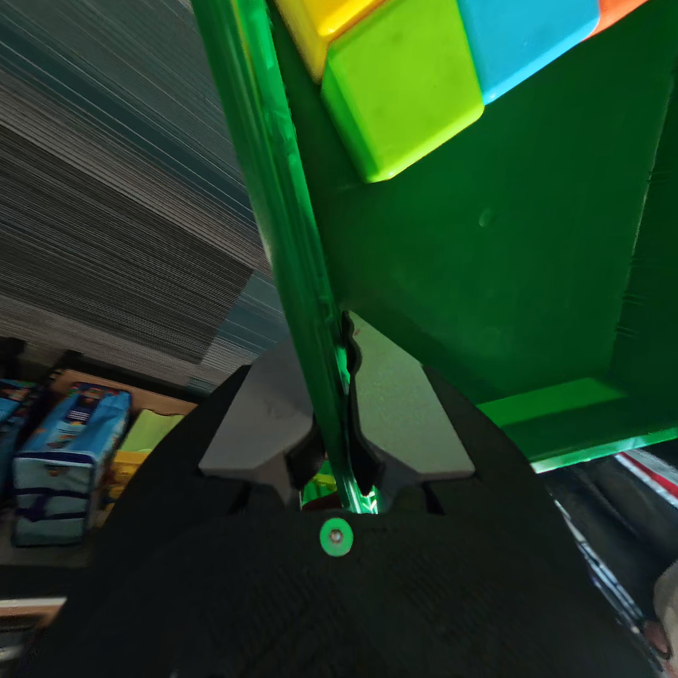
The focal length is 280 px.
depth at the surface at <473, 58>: 0.090 meters
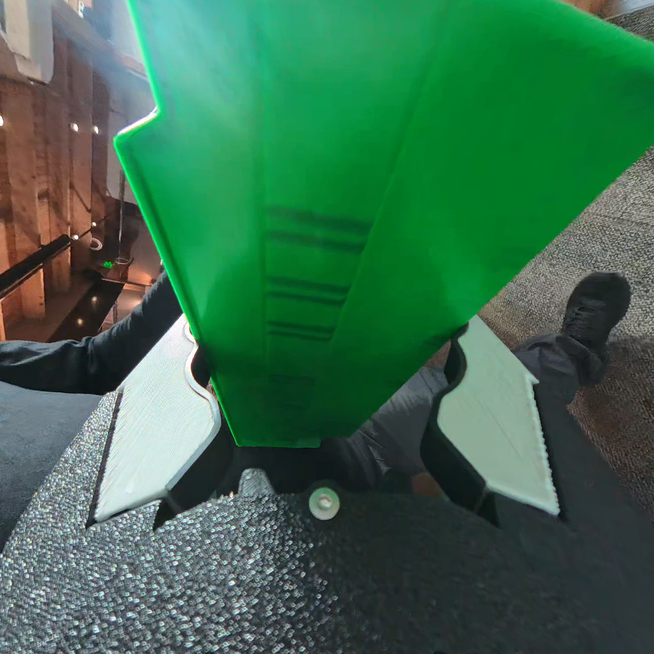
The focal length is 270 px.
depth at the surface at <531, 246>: 0.078 meters
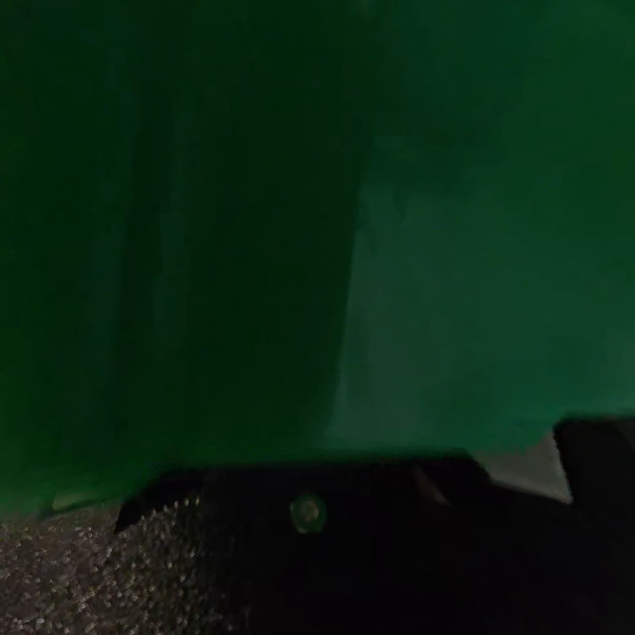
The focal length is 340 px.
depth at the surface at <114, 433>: 0.068 meters
